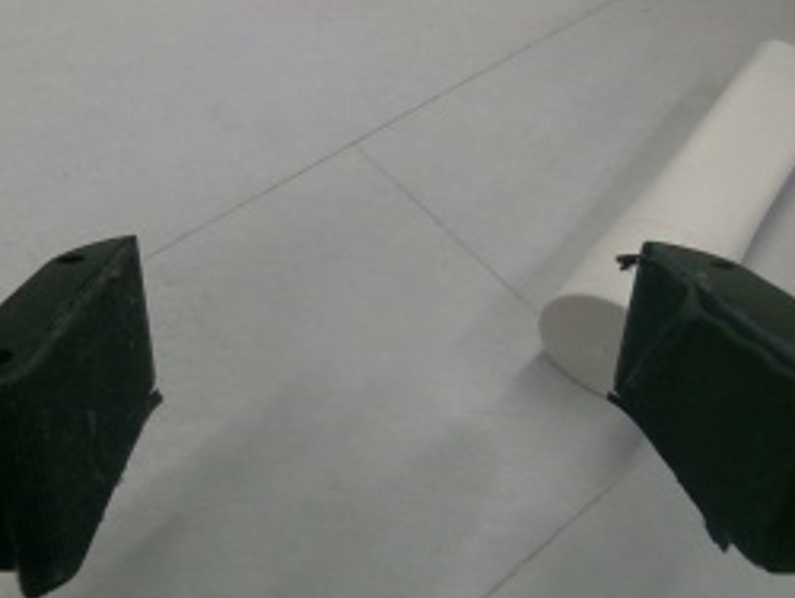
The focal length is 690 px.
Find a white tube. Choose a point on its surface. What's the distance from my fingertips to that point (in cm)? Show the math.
Where the fingertips would meet: at (371, 320), depth ≈ 10.8 cm
White tube: at (704, 208), depth ≈ 12.4 cm
Ahead = object depth - fingertip depth = 12.4 - 10.8 = 1.6 cm
Right of the fingertips ≈ 6.1 cm
Down from the fingertips ≈ -2.1 cm
Distance = √(ahead² + right² + down²) = √(1.6² + 6.1² + (-2.1)²) = 6.6 cm
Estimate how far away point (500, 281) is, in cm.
14.2
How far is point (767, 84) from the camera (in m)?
0.141
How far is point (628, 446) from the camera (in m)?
0.124
